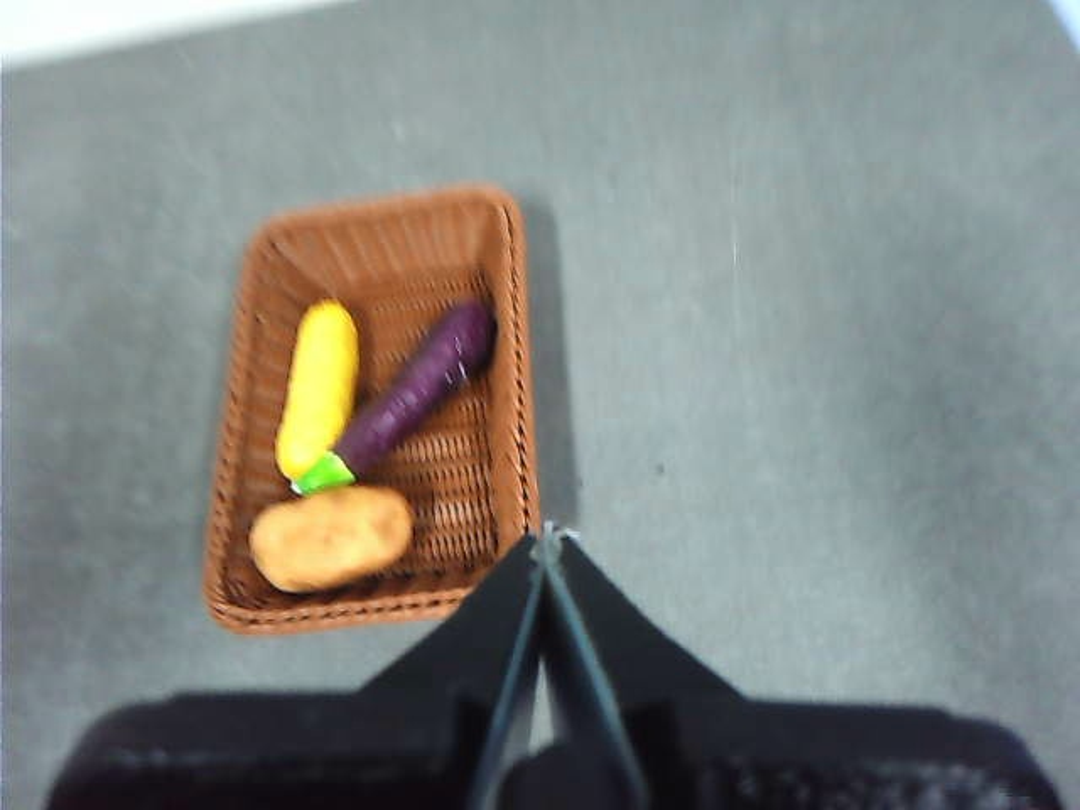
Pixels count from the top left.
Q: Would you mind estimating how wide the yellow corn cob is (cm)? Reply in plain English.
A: Around 4.1 cm across.
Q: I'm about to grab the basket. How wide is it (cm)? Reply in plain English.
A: About 18.9 cm, judging by the image.
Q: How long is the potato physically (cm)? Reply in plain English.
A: Looks like 8.9 cm.
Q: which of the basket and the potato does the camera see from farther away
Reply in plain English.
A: The basket.
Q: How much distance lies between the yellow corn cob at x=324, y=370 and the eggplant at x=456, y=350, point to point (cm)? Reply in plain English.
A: Just about 8.6 cm.
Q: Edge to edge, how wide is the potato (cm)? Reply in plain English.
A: roughly 5.3 cm
